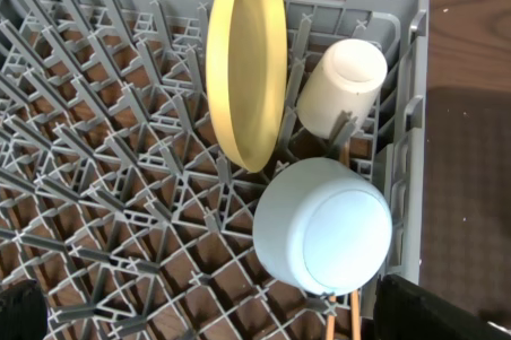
Operator: Is the yellow round plate at (245, 59) still farther away than 40 cm along the line the tool tip is pointing? Answer in JSON.
Robot: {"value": false}
Operator: on the wrist cam picture how far up or down is the yellow round plate at (245, 59) from where the fingers aim
[centimetres] Answer in JSON. Use signs: + is up.
Robot: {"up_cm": 1.2}
Operator: Q: lateral offset of the yellow round plate at (245, 59) from the end effector's fingertips. [centimetres] Answer in JSON. Use signs: + is right.
Robot: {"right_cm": 3.8}
